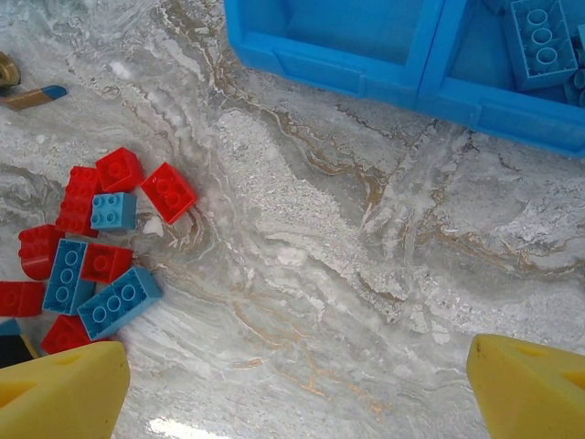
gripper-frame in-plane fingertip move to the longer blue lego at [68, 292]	left by 198 mm and down by 117 mm
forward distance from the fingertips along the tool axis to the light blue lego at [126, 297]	172 mm
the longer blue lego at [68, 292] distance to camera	309 mm
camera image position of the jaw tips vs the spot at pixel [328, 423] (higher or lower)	higher
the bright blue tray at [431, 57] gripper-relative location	right by 85 mm, up by 70 mm and forward by 172 mm
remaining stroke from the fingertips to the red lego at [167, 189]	220 mm
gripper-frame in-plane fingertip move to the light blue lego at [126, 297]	left by 140 mm and down by 114 mm
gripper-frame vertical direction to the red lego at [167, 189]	down
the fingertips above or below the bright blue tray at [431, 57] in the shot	below
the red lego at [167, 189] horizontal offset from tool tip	left by 109 mm
